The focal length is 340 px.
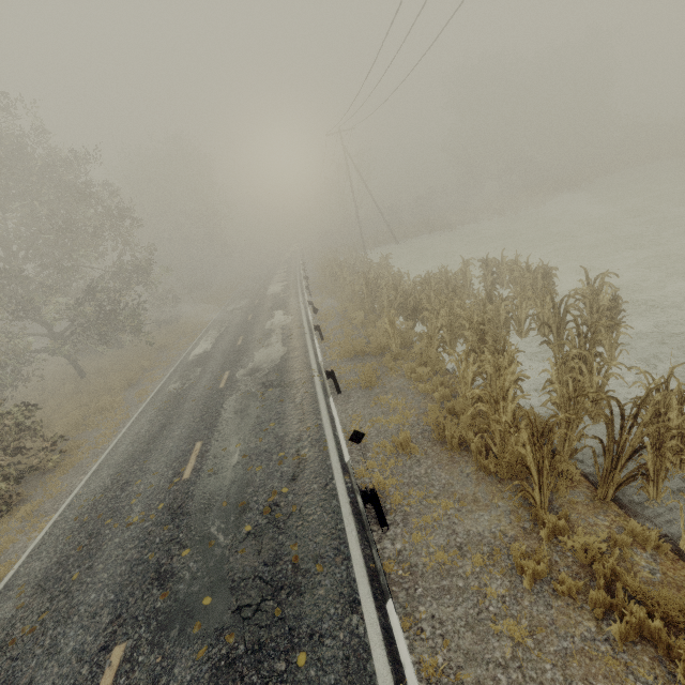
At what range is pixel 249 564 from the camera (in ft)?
18.5

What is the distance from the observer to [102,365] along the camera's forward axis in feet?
74.8

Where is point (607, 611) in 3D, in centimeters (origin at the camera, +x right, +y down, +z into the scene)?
(307, 312, 396)

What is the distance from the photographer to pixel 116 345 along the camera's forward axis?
2709 cm

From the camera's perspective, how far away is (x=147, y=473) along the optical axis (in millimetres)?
9070

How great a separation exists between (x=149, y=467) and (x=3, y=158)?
1891 centimetres

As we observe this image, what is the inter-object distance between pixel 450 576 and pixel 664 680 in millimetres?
2192

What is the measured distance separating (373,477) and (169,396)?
10.5 metres

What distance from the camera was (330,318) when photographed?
1794 centimetres

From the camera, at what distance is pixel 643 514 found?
507 centimetres

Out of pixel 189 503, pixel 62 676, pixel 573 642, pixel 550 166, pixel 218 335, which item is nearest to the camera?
pixel 573 642

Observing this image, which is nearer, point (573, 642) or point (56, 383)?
point (573, 642)

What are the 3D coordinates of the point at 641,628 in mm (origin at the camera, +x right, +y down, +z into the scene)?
(3202, 3065, 3666)

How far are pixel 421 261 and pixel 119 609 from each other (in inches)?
1045

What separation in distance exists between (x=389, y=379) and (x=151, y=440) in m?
7.72

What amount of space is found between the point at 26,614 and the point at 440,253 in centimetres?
2885

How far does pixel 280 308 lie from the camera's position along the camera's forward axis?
23.0 meters

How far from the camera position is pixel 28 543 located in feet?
27.1

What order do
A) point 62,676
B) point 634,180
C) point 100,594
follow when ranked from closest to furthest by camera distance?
point 62,676
point 100,594
point 634,180

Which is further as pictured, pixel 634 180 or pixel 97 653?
pixel 634 180

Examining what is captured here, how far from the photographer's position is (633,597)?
4012 mm

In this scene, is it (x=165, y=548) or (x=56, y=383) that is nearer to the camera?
(x=165, y=548)
